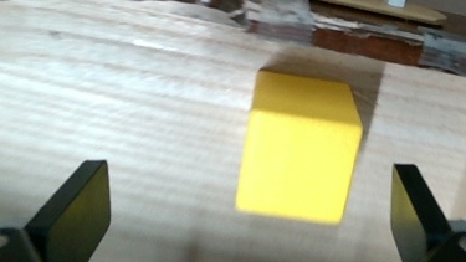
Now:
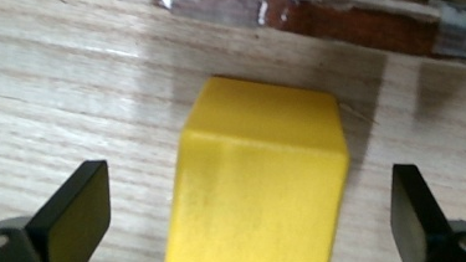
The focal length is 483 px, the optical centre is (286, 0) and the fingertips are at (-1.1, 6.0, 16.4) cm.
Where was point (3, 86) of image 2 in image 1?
[105, 76]
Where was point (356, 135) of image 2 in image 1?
[364, 114]
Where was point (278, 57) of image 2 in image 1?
[309, 57]
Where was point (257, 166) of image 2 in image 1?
[301, 135]
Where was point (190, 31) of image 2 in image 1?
[245, 38]
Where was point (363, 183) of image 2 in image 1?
[368, 148]
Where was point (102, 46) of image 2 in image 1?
[179, 48]
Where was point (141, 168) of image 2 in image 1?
[205, 136]
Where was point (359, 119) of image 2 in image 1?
[366, 102]
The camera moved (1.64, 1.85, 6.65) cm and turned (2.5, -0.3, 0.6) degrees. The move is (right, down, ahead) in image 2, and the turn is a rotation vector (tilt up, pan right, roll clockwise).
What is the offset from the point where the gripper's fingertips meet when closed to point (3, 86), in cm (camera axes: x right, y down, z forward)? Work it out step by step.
In image 1: (105, 76)
Lens distortion: small
Without the rotation = (105, 76) rotated by (-2.5, 0.3, -0.6) degrees = (107, 99)
Parallax in x = 107 - 3 = 104 px
Pixels from centre = 107 - 286 = -179 px
Depth = (focal length * move right - pixels from centre * move ahead) / parallax = (483 * 1.64 - (-179) * 6.65) / 104 = (792.12 - (-1190.35)) / 104 = 1982.47 / 104 = 19.1 cm
Right of the camera: about -11.4 cm
Down from the camera: about 3.4 cm
From the fingertips = (right, down, depth) - fingertips = (-11.4, 3.4, 19.1) - (-1.1, 6.0, 16.4) = (-10.3, -2.6, 2.7) cm
Would closing now pinch that exact spot? no
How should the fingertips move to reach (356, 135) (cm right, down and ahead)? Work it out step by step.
In image 1: (364, 114)
Lens distortion: small
Without the rotation = (364, 114) rotated by (-2.5, 0.3, -0.6) degrees = (369, 136)
Parallax in x = 369 - 356 = 13 px
Pixels from centre = 369 - 286 = 83 px
Depth = (focal length * move right - pixels from centre * move ahead) / parallax = (483 * 1.64 - 83 * 6.65) / 13 = (792.12 - 551.95) / 13 = 240.17 / 13 = 18.5 cm
Right of the camera = (x - centre x) * depth / focal length = (356 - 286) * 18.5 / 483 = 2.7 cm
Down from the camera = (y - centre y) * depth / focal length = (135 - 0) * 18.5 / 483 = 5.2 cm
From the fingertips = (right, down, depth) - fingertips = (2.7, 5.2, 18.5) - (-1.1, 6.0, 16.4) = (3.8, -0.8, 2.1) cm
Would closing now pinch that exact spot? no
